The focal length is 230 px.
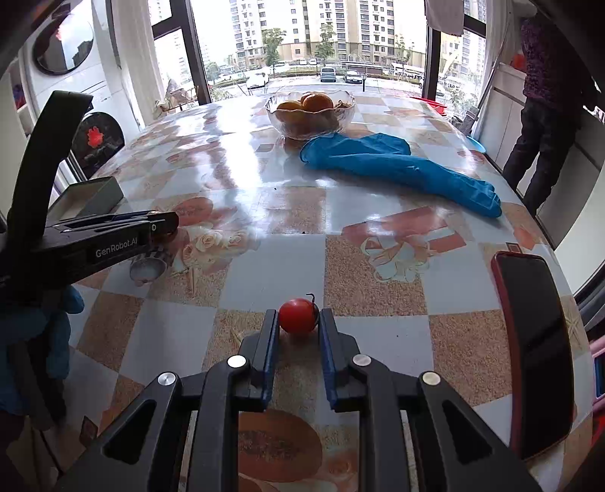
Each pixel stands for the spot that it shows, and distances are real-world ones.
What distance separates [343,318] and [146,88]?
1.911 metres

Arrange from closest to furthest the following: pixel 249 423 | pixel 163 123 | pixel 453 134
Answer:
pixel 249 423 → pixel 453 134 → pixel 163 123

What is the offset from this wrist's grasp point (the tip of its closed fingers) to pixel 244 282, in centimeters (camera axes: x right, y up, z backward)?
(-3.5, 2.1, -2.2)

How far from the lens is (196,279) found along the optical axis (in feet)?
0.510

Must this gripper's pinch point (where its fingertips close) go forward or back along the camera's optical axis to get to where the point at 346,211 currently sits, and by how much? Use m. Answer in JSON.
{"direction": "forward", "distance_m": 0.056}

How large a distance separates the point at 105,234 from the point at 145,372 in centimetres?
8.9

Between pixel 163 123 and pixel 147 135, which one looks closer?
pixel 147 135

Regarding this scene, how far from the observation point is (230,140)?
0.309 m

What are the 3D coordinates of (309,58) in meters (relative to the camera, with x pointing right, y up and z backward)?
(0.191, 2.852, -2.399)

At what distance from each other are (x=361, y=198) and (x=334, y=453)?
18.9 cm

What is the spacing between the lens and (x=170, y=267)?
0.165 meters

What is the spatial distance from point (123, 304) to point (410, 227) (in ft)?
0.783

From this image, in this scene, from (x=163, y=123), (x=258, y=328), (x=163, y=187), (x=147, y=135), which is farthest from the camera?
(x=163, y=123)

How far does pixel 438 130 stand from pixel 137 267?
0.463 metres

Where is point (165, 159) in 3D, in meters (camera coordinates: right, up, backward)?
(-0.210, 0.160, -0.305)

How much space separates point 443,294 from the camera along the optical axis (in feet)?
0.429

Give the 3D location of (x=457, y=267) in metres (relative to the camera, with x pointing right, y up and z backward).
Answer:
(0.119, -0.006, -0.141)

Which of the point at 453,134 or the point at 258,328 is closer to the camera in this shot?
the point at 258,328

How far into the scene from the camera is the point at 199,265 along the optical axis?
16.4 cm

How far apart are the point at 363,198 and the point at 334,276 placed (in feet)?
0.283

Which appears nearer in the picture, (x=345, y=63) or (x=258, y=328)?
(x=258, y=328)

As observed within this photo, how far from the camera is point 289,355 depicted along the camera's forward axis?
4.67 inches

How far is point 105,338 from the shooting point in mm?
127

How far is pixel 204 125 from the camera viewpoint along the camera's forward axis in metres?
0.383

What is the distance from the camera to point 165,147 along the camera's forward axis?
34.3 cm

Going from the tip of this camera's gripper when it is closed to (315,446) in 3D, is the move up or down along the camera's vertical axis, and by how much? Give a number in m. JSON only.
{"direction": "down", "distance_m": 0.055}

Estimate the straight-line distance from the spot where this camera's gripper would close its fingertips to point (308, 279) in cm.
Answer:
3.1
